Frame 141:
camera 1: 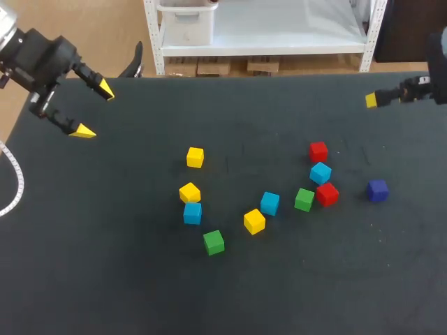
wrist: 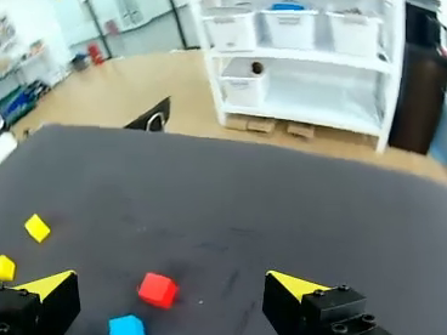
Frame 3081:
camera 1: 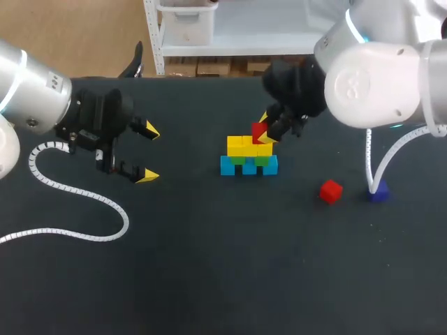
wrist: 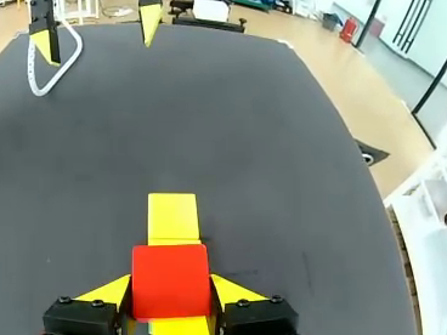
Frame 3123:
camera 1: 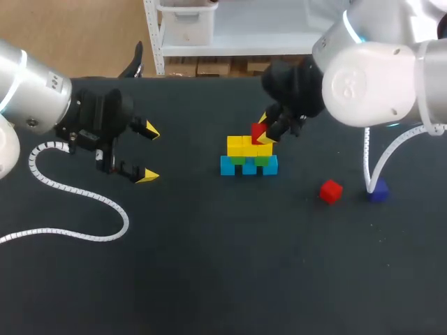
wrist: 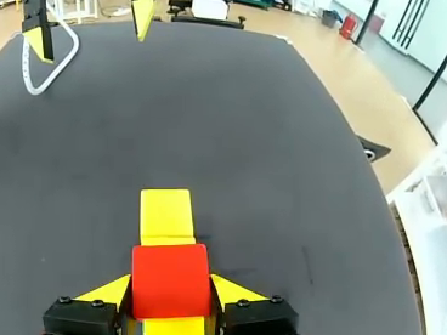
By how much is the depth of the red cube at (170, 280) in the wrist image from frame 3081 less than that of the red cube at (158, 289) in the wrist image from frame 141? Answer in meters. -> 0.158 meters
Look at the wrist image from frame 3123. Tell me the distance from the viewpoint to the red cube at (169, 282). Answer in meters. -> 0.104 meters
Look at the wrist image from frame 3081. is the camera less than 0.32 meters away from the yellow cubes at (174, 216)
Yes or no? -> yes
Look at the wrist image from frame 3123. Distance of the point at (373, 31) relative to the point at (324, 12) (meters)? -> 0.911 meters
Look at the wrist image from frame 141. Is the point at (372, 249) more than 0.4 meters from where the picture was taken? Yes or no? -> no
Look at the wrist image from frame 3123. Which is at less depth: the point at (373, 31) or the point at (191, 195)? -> the point at (191, 195)
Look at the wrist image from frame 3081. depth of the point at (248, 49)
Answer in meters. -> 0.513 meters
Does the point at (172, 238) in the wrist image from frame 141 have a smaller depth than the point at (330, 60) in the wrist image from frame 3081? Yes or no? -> yes
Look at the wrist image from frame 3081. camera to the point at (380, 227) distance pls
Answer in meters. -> 0.314 meters
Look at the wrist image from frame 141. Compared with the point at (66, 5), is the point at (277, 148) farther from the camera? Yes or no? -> no
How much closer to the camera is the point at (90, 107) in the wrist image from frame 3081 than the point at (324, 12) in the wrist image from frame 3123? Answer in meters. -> 3.365 meters
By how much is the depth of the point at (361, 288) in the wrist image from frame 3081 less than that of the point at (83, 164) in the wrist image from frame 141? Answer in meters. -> 0.242 meters
